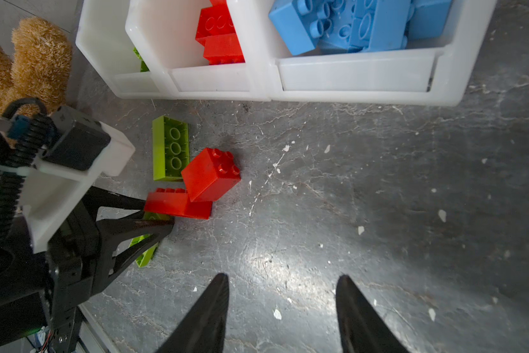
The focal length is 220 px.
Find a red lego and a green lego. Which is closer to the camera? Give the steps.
Red lego: at (211, 173), depth ≈ 18.6 cm
Green lego: at (171, 147), depth ≈ 23.5 cm
Compare the depths: 18.6 < 23.5
Closer: red lego
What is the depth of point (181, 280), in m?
0.232
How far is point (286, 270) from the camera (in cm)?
17.8
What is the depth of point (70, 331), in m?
0.316
